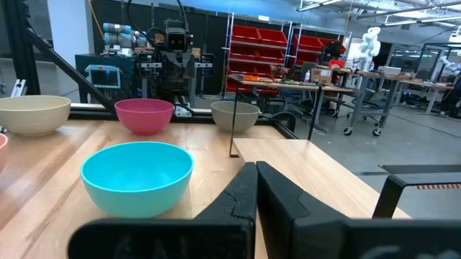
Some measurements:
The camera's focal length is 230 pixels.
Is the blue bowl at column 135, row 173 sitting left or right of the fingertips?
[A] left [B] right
[A]
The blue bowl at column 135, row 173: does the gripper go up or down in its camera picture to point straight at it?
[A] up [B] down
[B]
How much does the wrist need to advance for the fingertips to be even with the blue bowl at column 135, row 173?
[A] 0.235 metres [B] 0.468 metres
[A]
